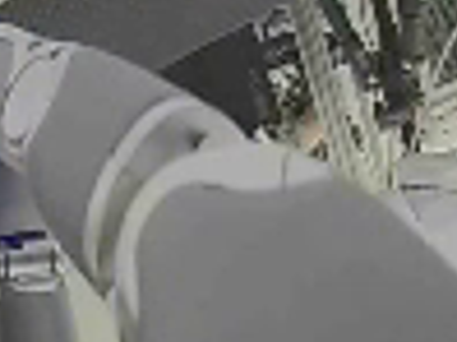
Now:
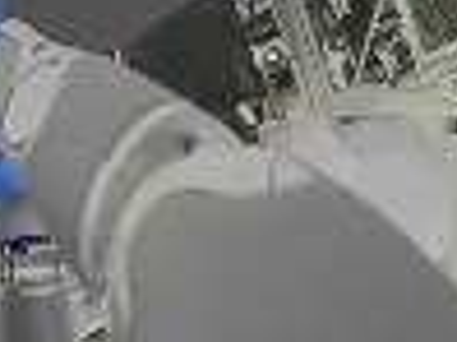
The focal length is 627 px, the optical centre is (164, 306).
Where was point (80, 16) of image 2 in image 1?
[129, 44]
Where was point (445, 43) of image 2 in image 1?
[455, 79]
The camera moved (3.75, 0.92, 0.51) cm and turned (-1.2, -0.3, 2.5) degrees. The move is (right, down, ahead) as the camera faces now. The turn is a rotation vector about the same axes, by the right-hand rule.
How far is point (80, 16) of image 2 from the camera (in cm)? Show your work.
In image 1: (129, 44)
Lens distortion: too large to triangulate
Depth by eye ≈ 53.0 cm
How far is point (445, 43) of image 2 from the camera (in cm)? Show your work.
In image 1: (455, 79)
Lens distortion: too large to triangulate
Depth by eye ≈ 241.0 cm
